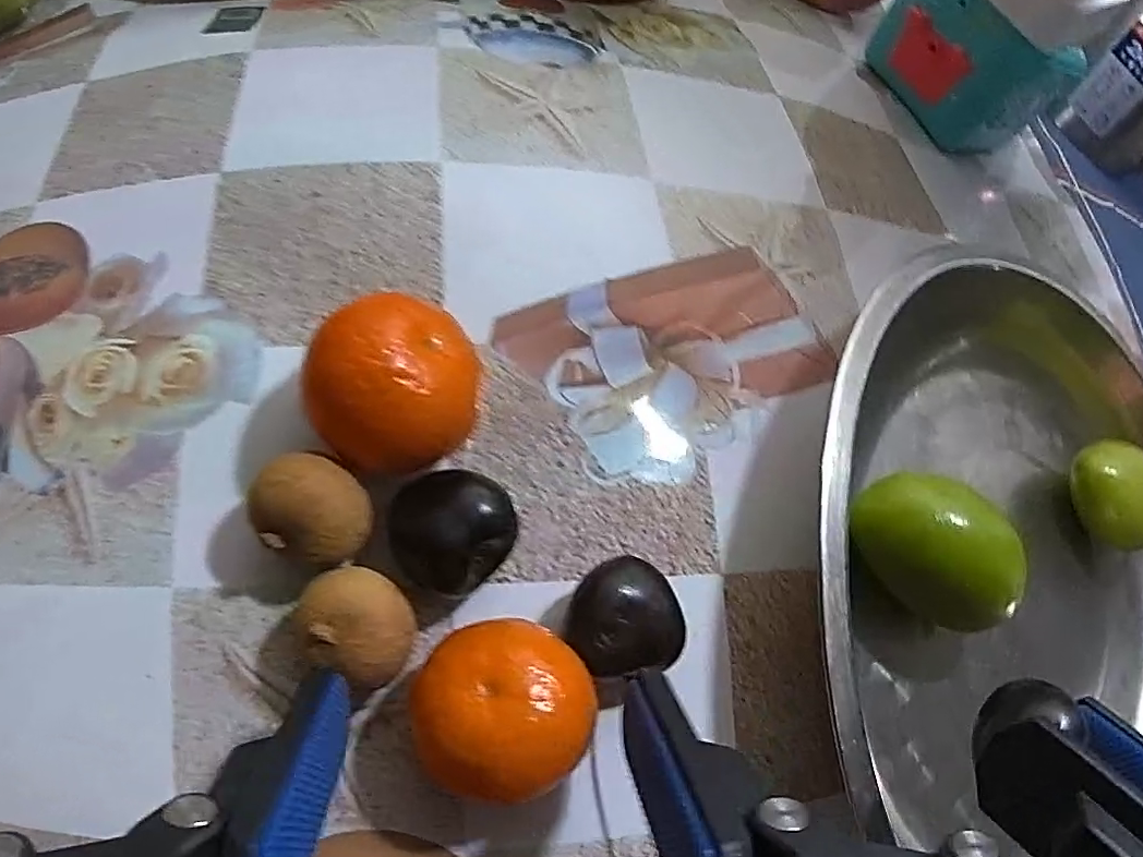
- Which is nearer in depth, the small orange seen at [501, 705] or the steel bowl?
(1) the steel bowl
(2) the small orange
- 2
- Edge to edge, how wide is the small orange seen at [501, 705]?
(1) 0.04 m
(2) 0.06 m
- 1
